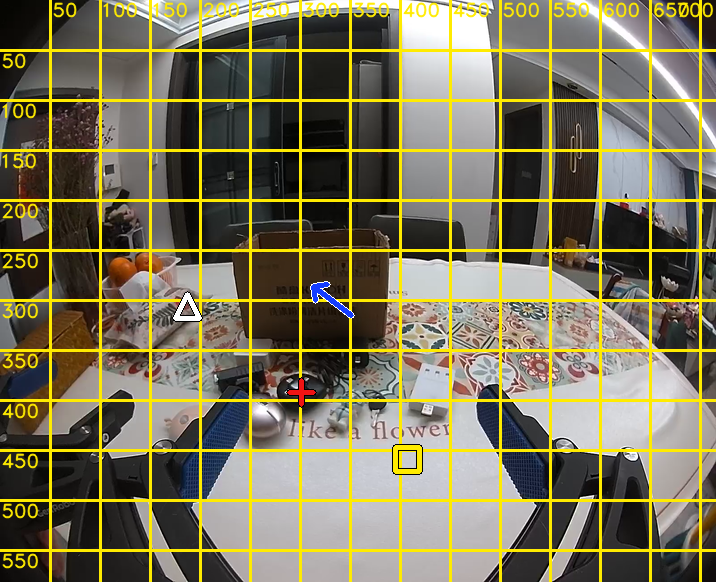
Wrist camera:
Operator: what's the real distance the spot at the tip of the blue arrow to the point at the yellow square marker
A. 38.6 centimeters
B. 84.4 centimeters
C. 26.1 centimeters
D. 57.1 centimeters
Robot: C.
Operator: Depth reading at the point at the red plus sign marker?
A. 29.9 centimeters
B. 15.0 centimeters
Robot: A.
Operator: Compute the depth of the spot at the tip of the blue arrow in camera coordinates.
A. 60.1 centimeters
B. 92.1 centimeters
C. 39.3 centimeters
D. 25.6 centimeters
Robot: C.
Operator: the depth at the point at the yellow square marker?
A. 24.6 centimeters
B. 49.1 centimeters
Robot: A.
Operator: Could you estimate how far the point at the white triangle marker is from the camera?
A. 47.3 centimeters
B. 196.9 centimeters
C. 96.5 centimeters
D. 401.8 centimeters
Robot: A.
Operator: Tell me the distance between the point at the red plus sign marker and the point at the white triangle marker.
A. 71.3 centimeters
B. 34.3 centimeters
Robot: B.
